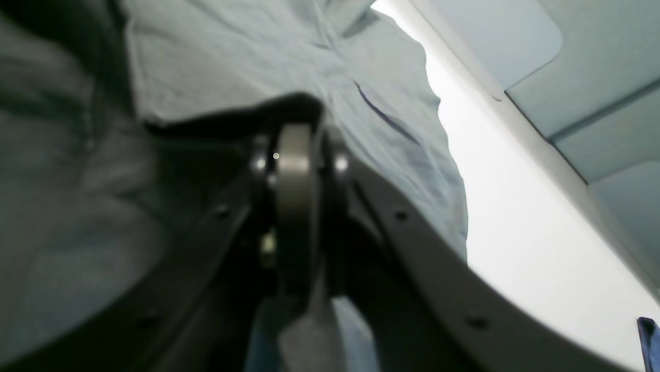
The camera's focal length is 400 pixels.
Operator: farther from camera: the spot at pixel (x=639, y=356) than the spot at pixel (x=309, y=163)? Write 1 for yes and 0 for no.
Robot: 1
Operator: From the camera's point of view, is the spot at pixel (x=541, y=197) more than 110 cm away? Write 1 for yes and 0 for no.
Robot: 0
Operator: Is the spot at pixel (x=659, y=119) less than 30 cm away from where the picture was taken? Write 1 for yes and 0 for no.
Robot: 0
